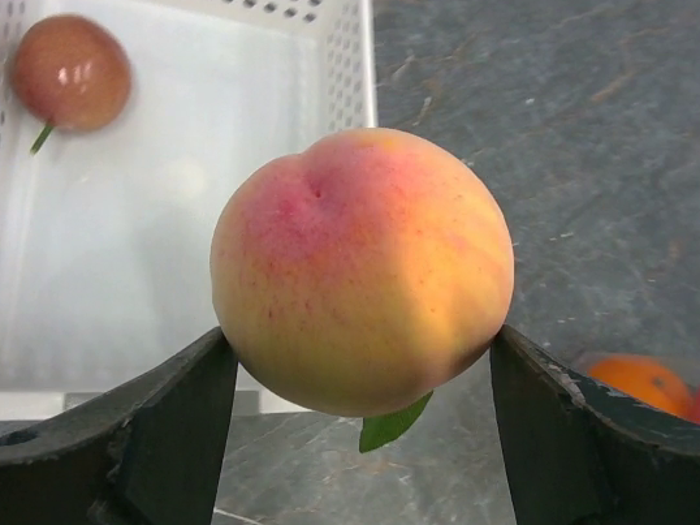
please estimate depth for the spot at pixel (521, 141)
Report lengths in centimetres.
44.8 centimetres, roughly.
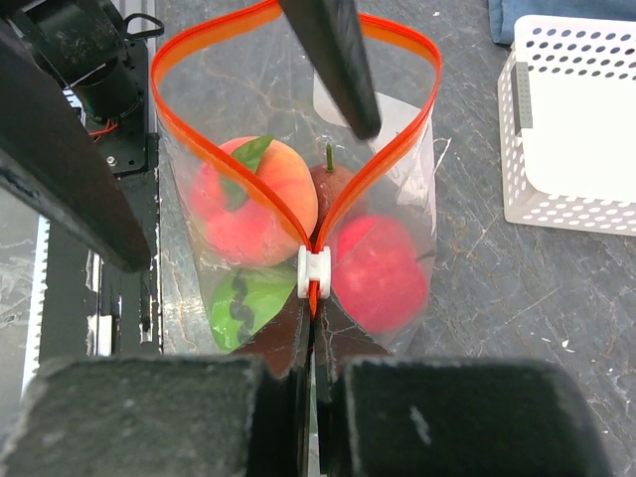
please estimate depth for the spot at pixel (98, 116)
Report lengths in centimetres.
43.3 centimetres, roughly.
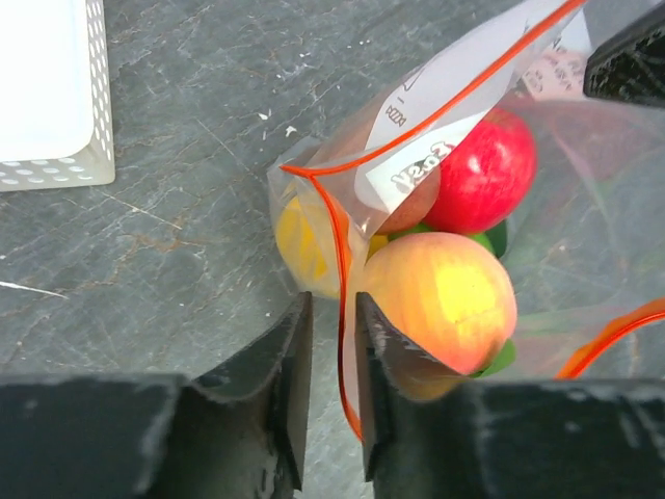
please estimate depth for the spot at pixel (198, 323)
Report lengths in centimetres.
29.4 centimetres, roughly.
